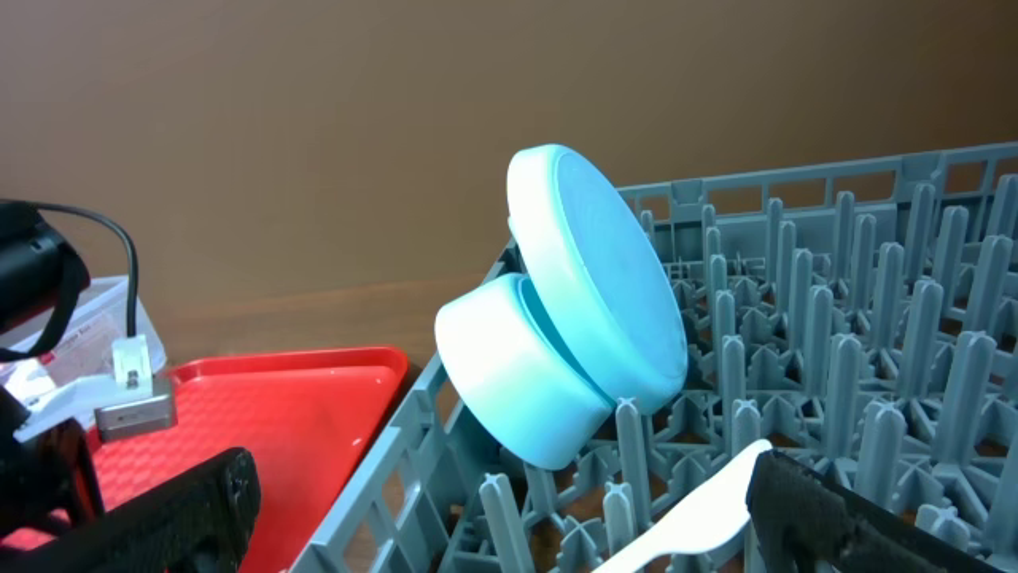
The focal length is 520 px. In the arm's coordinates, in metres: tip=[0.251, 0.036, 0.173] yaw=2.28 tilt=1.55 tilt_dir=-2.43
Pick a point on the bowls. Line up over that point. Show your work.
Bowls: pixel (525, 382)
Spot straight below the gripper: below the image
Offset right in the image ≈ -0.007 m
Offset up in the image ≈ 0.143 m
Image right, in the arm's axes = (cos(yaw), sin(yaw)) = (cos(2.28), sin(2.28)) = (-0.651, 0.759)
Image up, in the arm's axes = (-sin(yaw), cos(yaw)) = (-0.759, -0.651)
Move = offset right * image right + offset up * image up = -0.007 * (-0.651, 0.759) + 0.143 * (-0.759, -0.651) = (-0.104, -0.098) m
New position = tip + move = (0.251, 0.036) + (-0.104, -0.098) = (0.147, -0.062) m
Distance to move = sqrt((-0.104)^2 + (-0.098)^2) = 0.143 m
Already lined up (within 0.02 m)? 0.143 >= 0.02, so no
